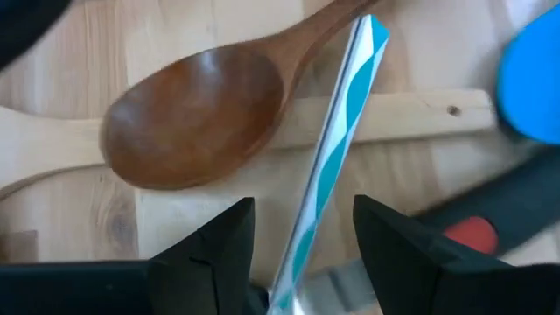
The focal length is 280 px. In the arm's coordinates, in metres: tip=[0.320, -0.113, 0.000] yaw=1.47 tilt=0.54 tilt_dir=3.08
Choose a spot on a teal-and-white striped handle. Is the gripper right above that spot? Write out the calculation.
Teal-and-white striped handle: pixel (337, 150)
Where the gripper would land: (307, 209)
Gap right in the picture ≈ 0.010 m
Gap up in the picture ≈ 0.021 m
Picture right, in the arm's axes = (cos(yaw), sin(yaw)) = (cos(1.47), sin(1.47)) = (0.101, 0.995)
Picture up, in the arm's axes = (-sin(yaw), cos(yaw)) = (-0.995, 0.101)
Move = gap right · picture right + gap up · picture up = 0.010 · (0.101, 0.995) + 0.021 · (-0.995, 0.101) = (-0.020, 0.012) m
Target = tip + move = (0.320, -0.113) + (-0.020, 0.012) = (0.300, -0.101) m
Distance to move = √((-0.020)² + 0.012²) = 0.023 m
Lined up (within 0.02 m)? 0.023 ≥ 0.02, so no
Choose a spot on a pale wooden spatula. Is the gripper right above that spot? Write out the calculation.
Pale wooden spatula: pixel (420, 114)
Where the gripper would land: (307, 209)
Gap right in the picture ≈ 0.050 m
Gap up in the picture ≈ 0.041 m
Picture right, in the arm's axes = (cos(yaw), sin(yaw)) = (cos(1.47), sin(1.47)) = (0.101, 0.995)
Picture up, in the arm's axes = (-sin(yaw), cos(yaw)) = (-0.995, 0.101)
Move = gap right · picture right + gap up · picture up = 0.050 · (0.101, 0.995) + 0.041 · (-0.995, 0.101) = (-0.036, 0.054) m
Target = tip + move = (0.320, -0.113) + (-0.036, 0.054) = (0.284, -0.059) m
Distance to move = √((-0.036)² + 0.054²) = 0.065 m
Lined up (within 0.02 m)? 0.065 ≥ 0.02, so no
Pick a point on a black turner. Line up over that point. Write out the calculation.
Black turner: pixel (490, 210)
Where the gripper would land: (307, 209)
Gap right in the picture ≈ 0.062 m
Gap up in the picture ≈ -0.001 m
Picture right, in the arm's axes = (cos(yaw), sin(yaw)) = (cos(1.47), sin(1.47)) = (0.101, 0.995)
Picture up, in the arm's axes = (-sin(yaw), cos(yaw)) = (-0.995, 0.101)
Move = gap right · picture right + gap up · picture up = 0.062 · (0.101, 0.995) + (-0.001) · (-0.995, 0.101) = (0.007, 0.062) m
Target = tip + move = (0.320, -0.113) + (0.007, 0.062) = (0.327, -0.051) m
Distance to move = √(0.007² + 0.062²) = 0.062 m
Lined up already (within 0.02 m)? 0.062 ≥ 0.02, so no
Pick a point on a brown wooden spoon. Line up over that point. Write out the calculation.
Brown wooden spoon: pixel (193, 114)
Where the gripper would land: (307, 209)
Gap right in the picture ≈ -0.042 m
Gap up in the picture ≈ 0.034 m
Picture right, in the arm's axes = (cos(yaw), sin(yaw)) = (cos(1.47), sin(1.47)) = (0.101, 0.995)
Picture up, in the arm's axes = (-sin(yaw), cos(yaw)) = (-0.995, 0.101)
Move = gap right · picture right + gap up · picture up = -0.042 · (0.101, 0.995) + 0.034 · (-0.995, 0.101) = (-0.038, -0.038) m
Target = tip + move = (0.320, -0.113) + (-0.038, -0.038) = (0.282, -0.151) m
Distance to move = √((-0.038)² + (-0.038)²) = 0.054 m
Lined up already (within 0.02 m)? 0.054 ≥ 0.02, so no
